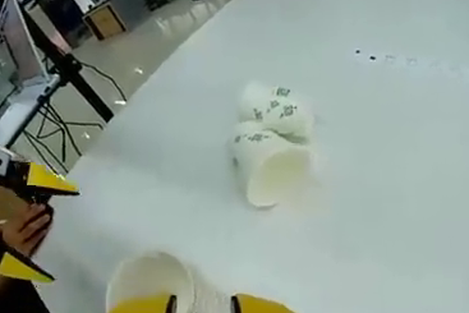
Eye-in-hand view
### I'd like the distance from the camera to the white paper cup near 271,164.
(A) 7 centimetres (B) 4 centimetres (C) 27 centimetres (D) 14 centimetres
(C)

### What's the minimum gripper opening that fits around the white paper cup near 271,164?
(A) 24 centimetres (B) 9 centimetres (C) 41 centimetres (D) 15 centimetres
(B)

